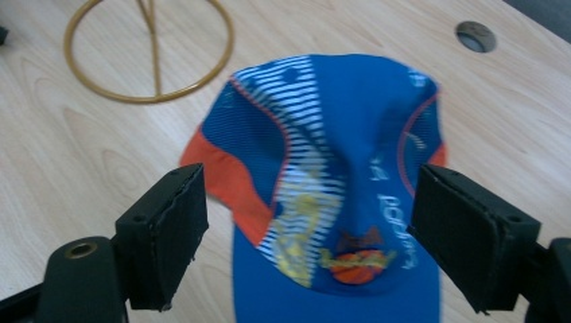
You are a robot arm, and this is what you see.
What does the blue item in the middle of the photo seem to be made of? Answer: fabric
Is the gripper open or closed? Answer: open
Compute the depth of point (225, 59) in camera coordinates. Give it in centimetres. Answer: Maybe 29.0 cm.
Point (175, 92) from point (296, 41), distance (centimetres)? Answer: The distance is about 13.7 cm.
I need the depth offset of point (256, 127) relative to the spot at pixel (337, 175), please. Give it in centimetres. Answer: Just about 3.1 cm.
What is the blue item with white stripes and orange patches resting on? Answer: It is resting on a pale tabletop with a wood-grain look.
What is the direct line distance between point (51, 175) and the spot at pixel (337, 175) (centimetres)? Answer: The distance is about 22.7 cm.
